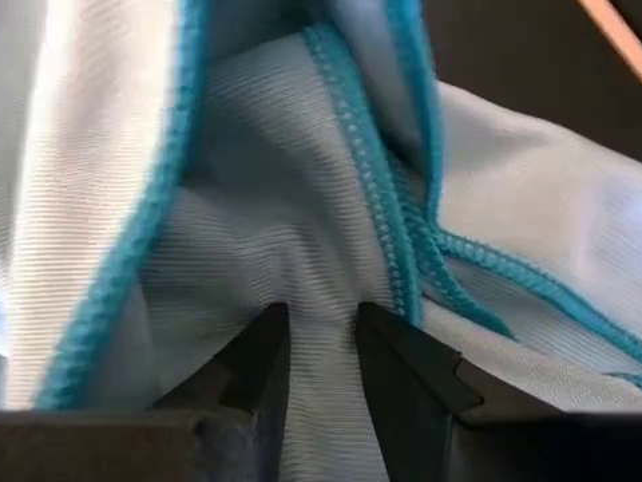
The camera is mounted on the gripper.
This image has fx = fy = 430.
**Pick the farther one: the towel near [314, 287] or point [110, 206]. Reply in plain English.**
Of the towel near [314, 287] and point [110, 206], the one farther from the camera is the towel near [314, 287].

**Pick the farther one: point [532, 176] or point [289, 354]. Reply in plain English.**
Of point [532, 176] and point [289, 354], the one farther from the camera is point [532, 176].

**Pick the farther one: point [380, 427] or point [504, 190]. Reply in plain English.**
Of point [380, 427] and point [504, 190], the one farther from the camera is point [504, 190].

